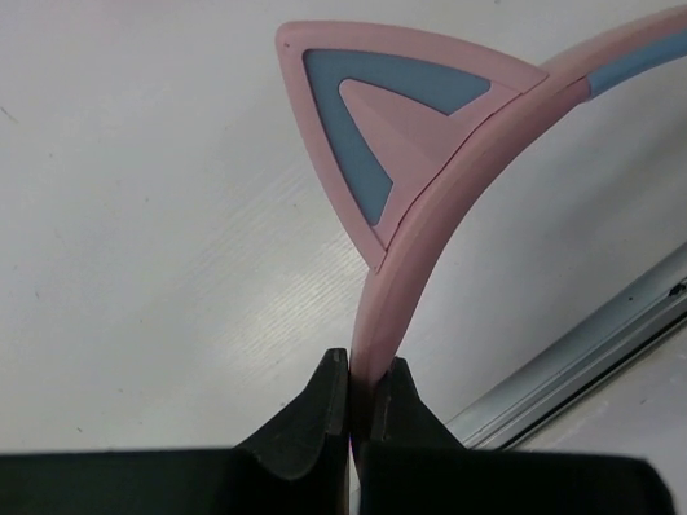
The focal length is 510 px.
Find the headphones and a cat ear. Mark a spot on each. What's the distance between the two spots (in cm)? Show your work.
Headphones: at (412, 118), depth ≈ 10.8 cm
Cat ear: at (386, 98), depth ≈ 10.7 cm
Offset in the image plane ≈ 0.7 cm
Depth offset = 10.8 - 10.7 = 0.1 cm
Total distance = √(offset in the image plane² + depth offset²) = √(0.7² + 0.1²) = 0.7 cm
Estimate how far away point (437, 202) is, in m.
0.110
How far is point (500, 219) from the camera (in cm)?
33.8
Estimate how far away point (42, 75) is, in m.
0.363
